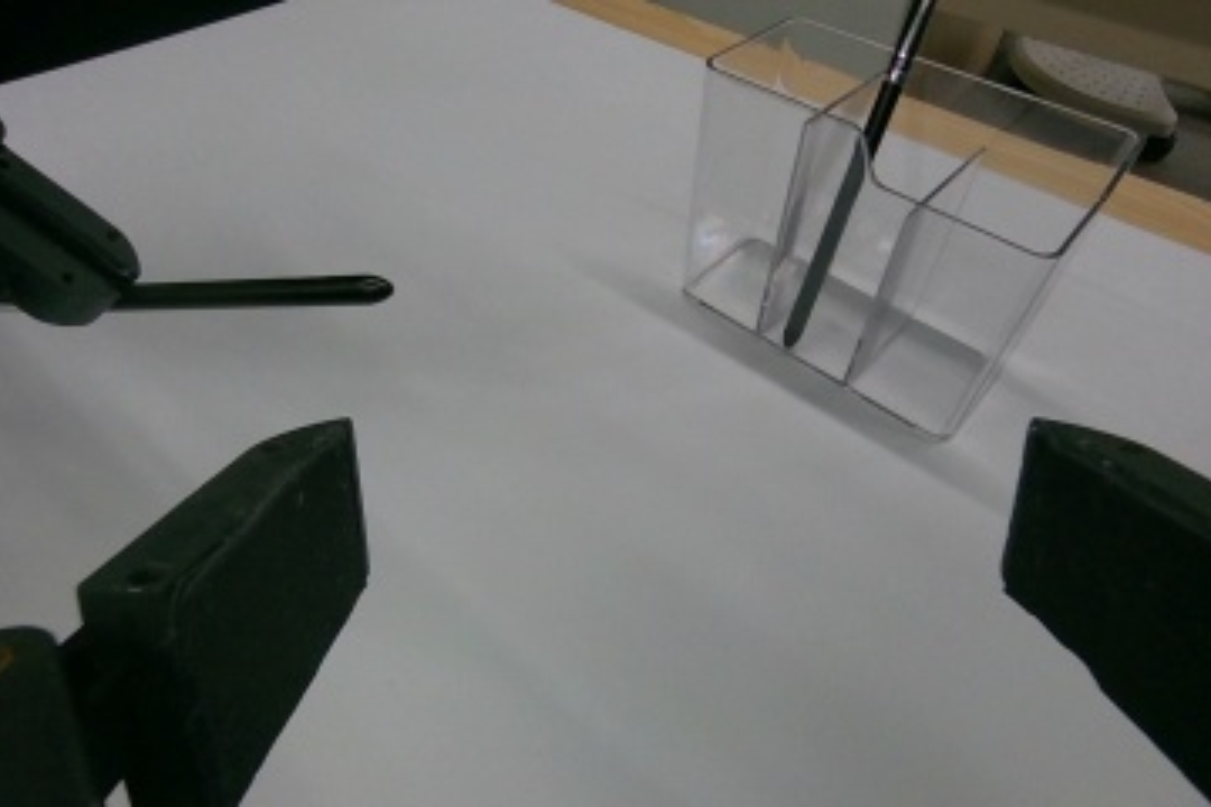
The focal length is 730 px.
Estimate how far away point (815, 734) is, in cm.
20.0
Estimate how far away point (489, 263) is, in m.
0.333
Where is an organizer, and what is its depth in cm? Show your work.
Pixel: (994, 173)
Edge pixels: (703, 92), (1045, 294)
Size in the image = √((1045 − 703)² + (294 − 92)²) = 397 px
Real size ≈ 12.8 cm
Depth = focal length × real size / size in the image = 730 × 12.8 / 397 = 23.5 cm
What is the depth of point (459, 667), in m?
0.210
